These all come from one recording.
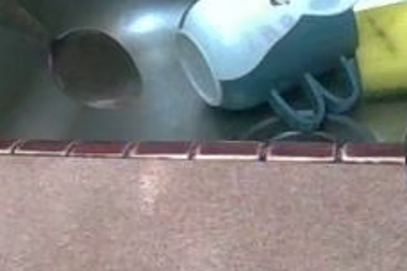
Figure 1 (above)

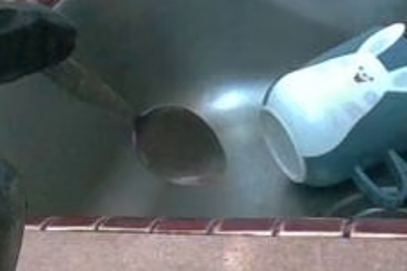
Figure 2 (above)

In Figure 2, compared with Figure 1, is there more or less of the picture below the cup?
Less
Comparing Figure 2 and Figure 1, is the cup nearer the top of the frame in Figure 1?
Yes
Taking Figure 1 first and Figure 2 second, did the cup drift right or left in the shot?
Right
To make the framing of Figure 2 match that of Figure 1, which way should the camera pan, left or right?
Right
